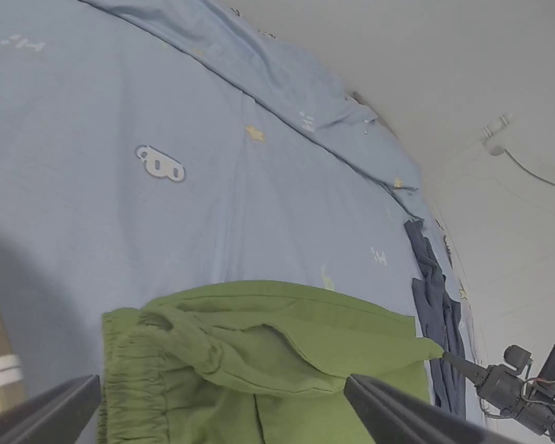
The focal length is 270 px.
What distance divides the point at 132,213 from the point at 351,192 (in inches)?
17.58

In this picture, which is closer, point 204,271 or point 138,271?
point 138,271

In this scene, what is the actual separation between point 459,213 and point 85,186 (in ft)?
4.378

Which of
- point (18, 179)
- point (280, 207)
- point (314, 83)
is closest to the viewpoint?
point (18, 179)

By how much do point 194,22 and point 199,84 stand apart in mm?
167

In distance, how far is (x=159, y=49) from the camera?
351 mm

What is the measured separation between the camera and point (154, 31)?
14.32 inches

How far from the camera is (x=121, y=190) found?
0.193 meters

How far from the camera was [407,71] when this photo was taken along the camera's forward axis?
1.428m

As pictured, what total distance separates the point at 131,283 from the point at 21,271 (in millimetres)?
74

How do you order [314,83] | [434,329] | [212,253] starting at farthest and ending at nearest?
[314,83] > [434,329] > [212,253]

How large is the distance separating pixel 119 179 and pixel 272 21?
144.3 cm

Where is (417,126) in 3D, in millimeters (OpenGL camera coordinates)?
(855, 578, -1556)

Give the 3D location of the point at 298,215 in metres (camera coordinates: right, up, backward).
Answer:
(0.028, 0.009, -0.360)

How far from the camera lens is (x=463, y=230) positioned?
3.505 ft

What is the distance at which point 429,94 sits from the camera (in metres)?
1.526

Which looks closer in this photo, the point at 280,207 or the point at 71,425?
the point at 71,425

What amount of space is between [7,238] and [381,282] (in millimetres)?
494

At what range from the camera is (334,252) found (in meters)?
0.381

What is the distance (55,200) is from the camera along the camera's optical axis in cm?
14.9

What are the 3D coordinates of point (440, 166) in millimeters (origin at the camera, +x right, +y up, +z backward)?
(809, 280, -1262)

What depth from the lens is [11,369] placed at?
46mm

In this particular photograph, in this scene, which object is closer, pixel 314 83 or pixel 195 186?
pixel 195 186
